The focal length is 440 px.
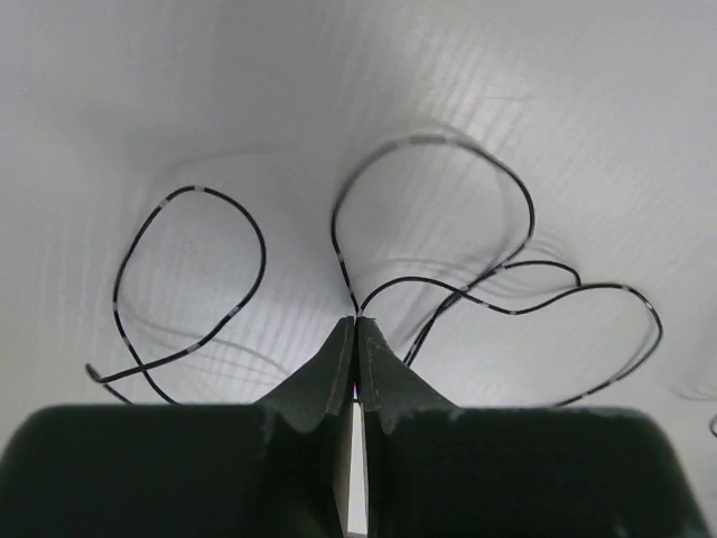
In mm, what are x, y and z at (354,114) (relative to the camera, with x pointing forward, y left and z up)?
(123, -2, 47)

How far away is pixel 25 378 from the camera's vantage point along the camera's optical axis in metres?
0.17

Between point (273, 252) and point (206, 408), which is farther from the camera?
point (273, 252)

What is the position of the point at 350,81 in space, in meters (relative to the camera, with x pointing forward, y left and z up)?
(0.118, -0.001, 0.054)

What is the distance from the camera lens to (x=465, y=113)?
0.12 metres

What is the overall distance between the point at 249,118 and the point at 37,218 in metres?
0.07

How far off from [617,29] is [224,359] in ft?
0.54

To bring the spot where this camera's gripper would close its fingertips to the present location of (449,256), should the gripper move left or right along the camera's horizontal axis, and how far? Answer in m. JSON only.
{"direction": "right", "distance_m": 0.037}

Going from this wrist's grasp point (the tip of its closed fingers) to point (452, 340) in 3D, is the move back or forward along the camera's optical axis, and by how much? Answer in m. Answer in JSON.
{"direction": "forward", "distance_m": 0.020}

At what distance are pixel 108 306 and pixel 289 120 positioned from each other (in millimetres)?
92

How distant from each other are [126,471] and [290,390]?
54 mm

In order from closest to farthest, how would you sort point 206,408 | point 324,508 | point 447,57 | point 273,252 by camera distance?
point 206,408 → point 324,508 → point 447,57 → point 273,252

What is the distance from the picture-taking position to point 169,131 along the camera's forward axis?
0.12m

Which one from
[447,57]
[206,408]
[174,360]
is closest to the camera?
[206,408]

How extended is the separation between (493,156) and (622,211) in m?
0.05

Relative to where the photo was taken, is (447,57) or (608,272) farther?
(608,272)

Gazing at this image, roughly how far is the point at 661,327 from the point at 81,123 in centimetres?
21.6

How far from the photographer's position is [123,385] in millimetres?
174

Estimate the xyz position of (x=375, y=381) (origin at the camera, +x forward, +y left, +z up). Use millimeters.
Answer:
(88, -6, -20)

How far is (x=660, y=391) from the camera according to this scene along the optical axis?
19.0 cm

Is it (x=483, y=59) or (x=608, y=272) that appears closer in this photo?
(x=483, y=59)

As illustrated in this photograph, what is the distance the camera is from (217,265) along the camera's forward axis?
146mm

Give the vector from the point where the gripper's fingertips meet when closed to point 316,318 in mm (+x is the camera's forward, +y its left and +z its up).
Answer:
(11, 9, 3)

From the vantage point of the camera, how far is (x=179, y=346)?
0.17 metres

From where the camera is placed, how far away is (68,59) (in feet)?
0.37

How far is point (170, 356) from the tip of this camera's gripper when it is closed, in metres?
0.07

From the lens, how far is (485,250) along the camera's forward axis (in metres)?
0.15
